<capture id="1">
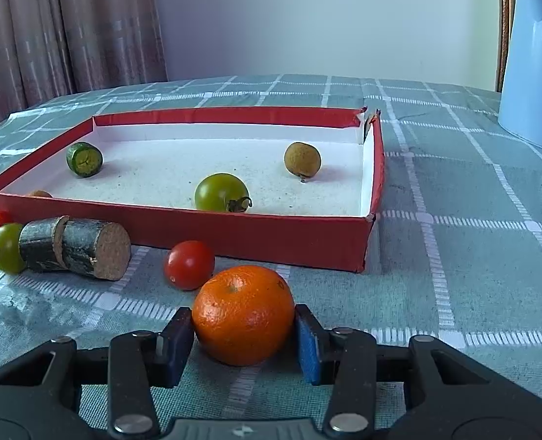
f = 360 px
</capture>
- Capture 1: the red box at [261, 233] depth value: 196 mm.
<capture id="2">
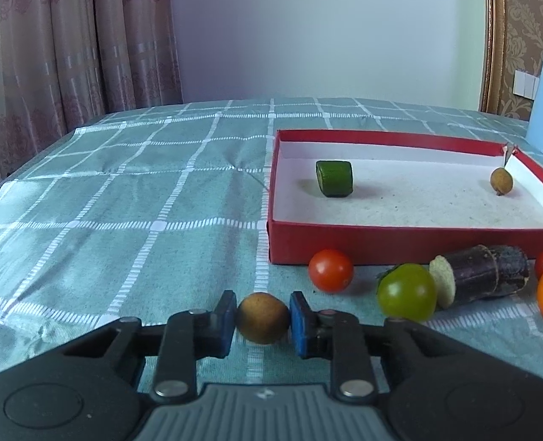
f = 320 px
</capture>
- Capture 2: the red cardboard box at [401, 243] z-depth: 192 mm.
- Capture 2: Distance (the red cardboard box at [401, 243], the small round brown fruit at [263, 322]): 108 mm.
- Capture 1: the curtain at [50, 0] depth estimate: 845 mm.
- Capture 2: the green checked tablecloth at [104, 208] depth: 281 mm.
